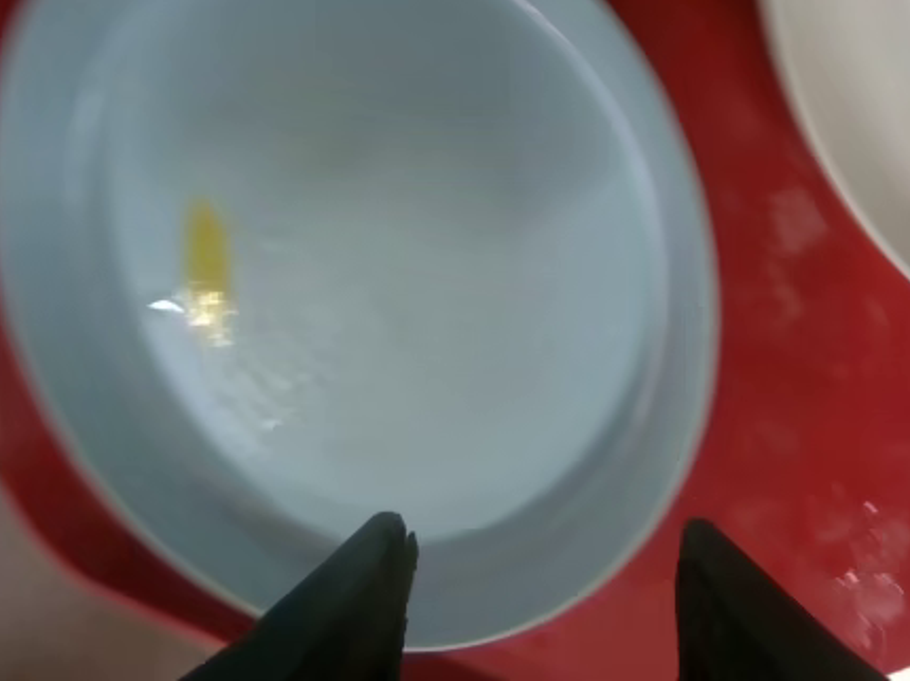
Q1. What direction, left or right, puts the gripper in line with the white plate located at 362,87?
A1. left

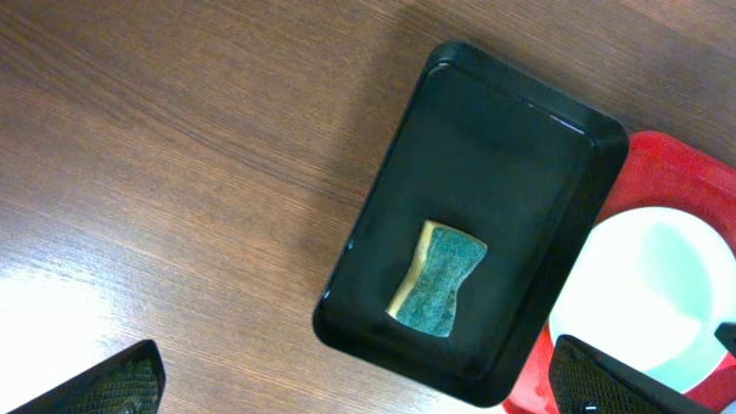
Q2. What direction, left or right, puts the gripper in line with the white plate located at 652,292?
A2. right

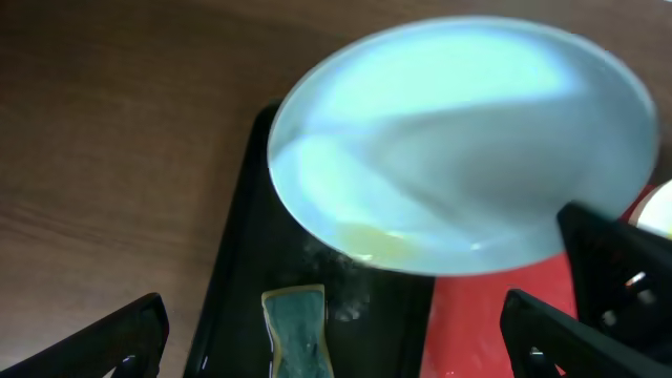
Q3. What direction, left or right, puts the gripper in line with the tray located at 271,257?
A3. left

